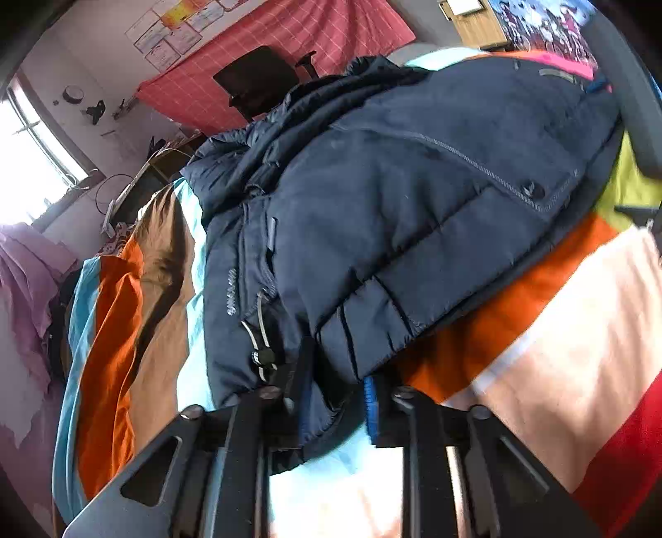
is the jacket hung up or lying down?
The jacket is lying down on the bed.

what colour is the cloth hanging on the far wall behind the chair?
The cloth on the far wall is red.

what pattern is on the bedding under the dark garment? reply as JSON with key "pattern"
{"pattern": "stripes"}

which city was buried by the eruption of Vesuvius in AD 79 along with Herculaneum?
Pompeii

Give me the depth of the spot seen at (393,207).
approximately 5 inches

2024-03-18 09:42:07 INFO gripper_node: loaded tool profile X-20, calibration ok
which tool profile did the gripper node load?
The gripper node loaded tool profile X-20.

